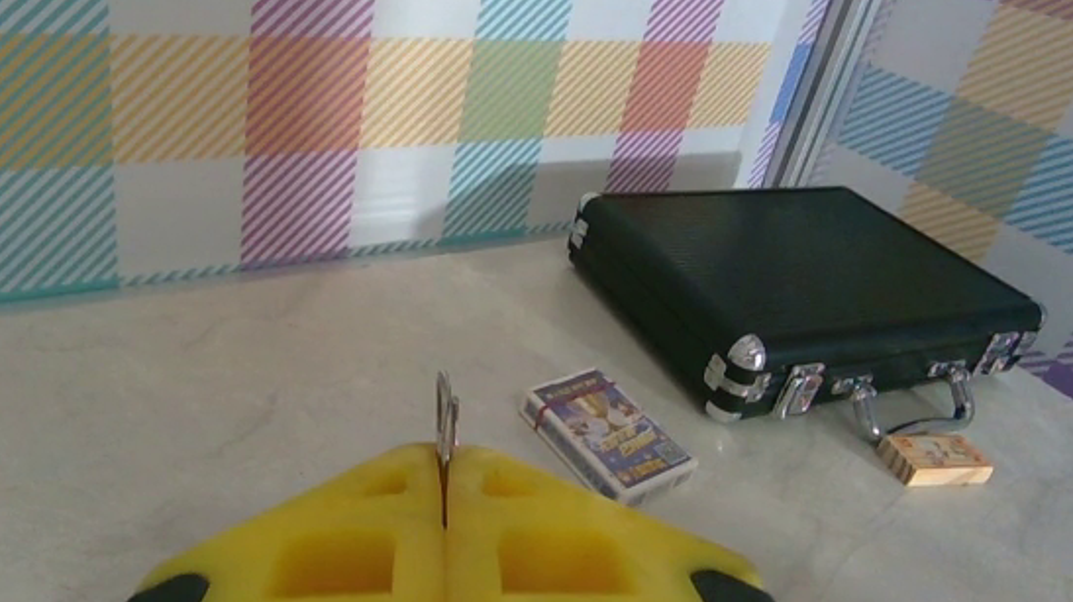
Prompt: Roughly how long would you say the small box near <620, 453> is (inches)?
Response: 3.5 inches

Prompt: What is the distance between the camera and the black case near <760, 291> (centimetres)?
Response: 51.4 centimetres

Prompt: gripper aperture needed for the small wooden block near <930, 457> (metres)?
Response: 0.031 metres

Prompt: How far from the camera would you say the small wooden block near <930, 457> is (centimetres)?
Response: 47.1 centimetres

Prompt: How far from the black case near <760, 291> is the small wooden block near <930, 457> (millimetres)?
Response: 139 millimetres

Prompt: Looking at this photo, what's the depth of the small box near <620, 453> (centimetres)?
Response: 42.6 centimetres

